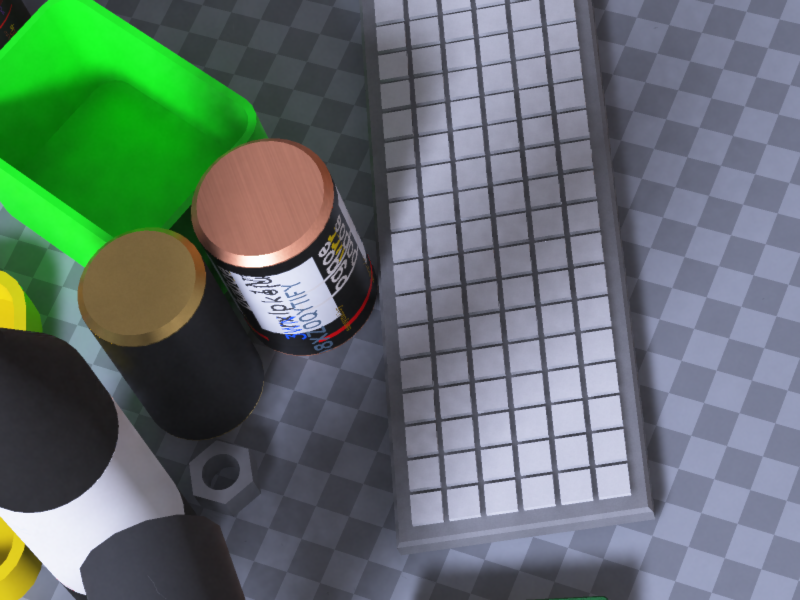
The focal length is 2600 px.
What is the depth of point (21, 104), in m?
1.44
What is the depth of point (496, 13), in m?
1.44
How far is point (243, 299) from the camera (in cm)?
133.5
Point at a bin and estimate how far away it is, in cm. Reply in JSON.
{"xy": [107, 129], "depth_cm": 147.4}
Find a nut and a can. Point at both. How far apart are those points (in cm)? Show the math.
Nut: pixel (220, 461), depth ≈ 135.6 cm
Can: pixel (171, 333), depth ≈ 126.9 cm
Gap in the image plane ≈ 7.0 cm
Depth gap = 135.6 - 126.9 = 8.7 cm
Straight-line distance = √(gap in the image plane² + depth gap²) = √(7.0² + 8.7²) = 11.2 cm
